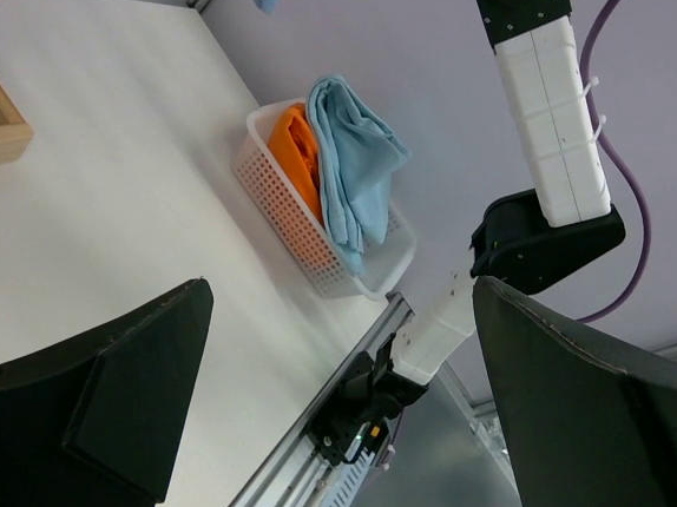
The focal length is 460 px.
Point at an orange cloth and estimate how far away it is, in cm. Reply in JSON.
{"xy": [296, 140], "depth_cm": 67.9}
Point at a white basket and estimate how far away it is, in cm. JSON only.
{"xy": [290, 229], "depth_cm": 72.8}
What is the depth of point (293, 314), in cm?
70.6
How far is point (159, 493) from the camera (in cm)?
11.1
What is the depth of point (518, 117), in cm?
37.7
